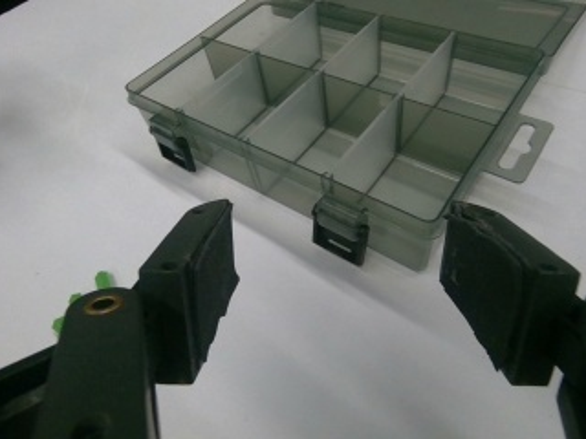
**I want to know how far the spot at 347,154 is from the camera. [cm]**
Maybe 17.4cm.

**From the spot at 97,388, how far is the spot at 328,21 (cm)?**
approx 26.8cm

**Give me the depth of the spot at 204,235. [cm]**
That's 8.5cm.

